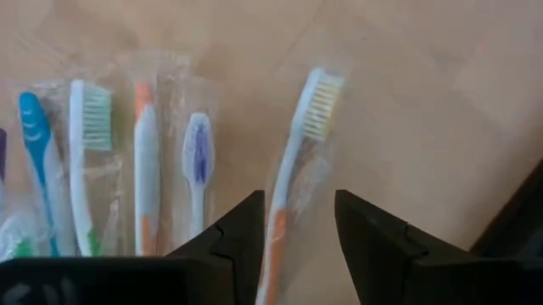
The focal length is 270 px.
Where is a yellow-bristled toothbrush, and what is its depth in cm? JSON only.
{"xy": [146, 130], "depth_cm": 11.2}
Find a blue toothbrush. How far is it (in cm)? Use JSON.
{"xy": [40, 144], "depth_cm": 11.6}
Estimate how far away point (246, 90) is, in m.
0.118
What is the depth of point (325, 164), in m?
0.121
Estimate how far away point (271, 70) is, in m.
0.118
